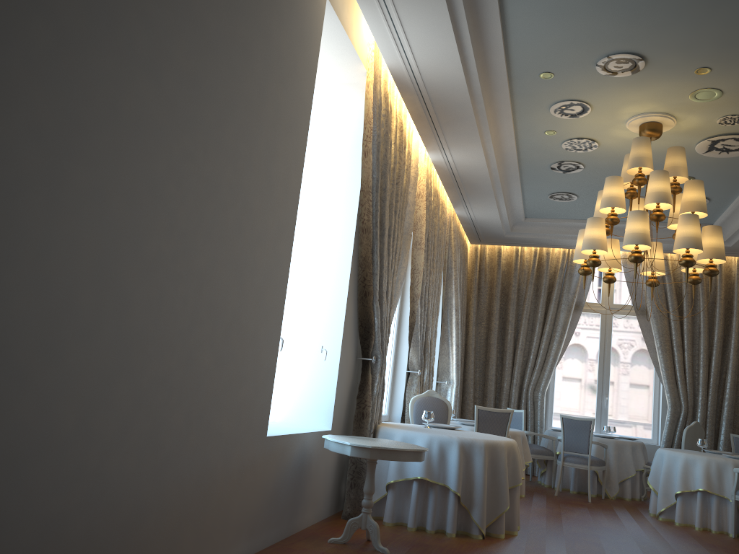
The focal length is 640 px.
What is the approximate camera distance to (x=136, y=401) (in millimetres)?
2940

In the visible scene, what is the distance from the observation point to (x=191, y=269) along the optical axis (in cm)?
331

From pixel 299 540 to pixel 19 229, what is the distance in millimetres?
3356

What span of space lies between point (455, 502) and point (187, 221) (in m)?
3.60

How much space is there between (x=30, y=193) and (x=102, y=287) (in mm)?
529

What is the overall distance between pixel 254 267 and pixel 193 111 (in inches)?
43.4

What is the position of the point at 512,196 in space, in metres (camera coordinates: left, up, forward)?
(-2.18, 1.22, 9.72)

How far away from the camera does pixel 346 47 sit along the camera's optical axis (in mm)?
5601

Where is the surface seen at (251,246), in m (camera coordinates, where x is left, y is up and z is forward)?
(0.73, 0.19, 3.95)

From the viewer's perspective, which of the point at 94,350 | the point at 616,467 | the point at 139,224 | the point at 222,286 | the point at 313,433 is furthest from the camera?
the point at 616,467

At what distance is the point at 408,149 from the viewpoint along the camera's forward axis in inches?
287

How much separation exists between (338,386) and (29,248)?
373cm

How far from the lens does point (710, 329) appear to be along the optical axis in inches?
432

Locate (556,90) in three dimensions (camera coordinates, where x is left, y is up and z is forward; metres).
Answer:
(-1.89, 1.88, 6.46)

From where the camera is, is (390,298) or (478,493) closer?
(478,493)

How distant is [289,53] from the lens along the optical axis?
429 cm

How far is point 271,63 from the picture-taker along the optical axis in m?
4.06

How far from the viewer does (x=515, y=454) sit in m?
5.99

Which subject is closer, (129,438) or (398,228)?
(129,438)

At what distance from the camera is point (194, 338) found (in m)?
3.38

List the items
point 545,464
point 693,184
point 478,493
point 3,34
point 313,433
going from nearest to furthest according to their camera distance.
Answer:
point 3,34
point 313,433
point 478,493
point 693,184
point 545,464

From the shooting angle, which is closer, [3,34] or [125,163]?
[3,34]

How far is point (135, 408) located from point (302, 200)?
3.50 m
